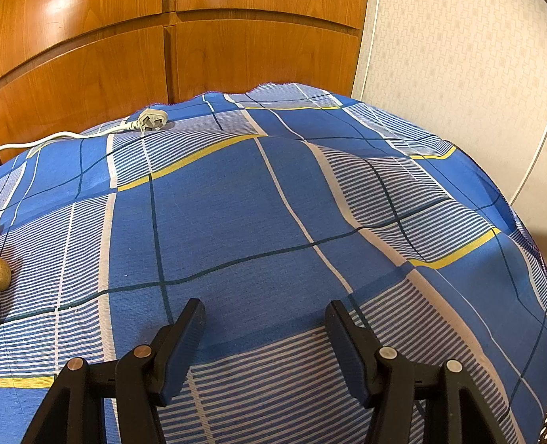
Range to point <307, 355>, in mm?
Around 103 mm
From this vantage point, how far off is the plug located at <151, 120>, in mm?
Around 251 mm
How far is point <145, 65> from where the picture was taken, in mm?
Around 293 mm
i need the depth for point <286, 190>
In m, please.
Around 0.187 m
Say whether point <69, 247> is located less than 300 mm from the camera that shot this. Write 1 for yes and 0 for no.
1
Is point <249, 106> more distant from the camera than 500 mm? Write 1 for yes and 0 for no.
0
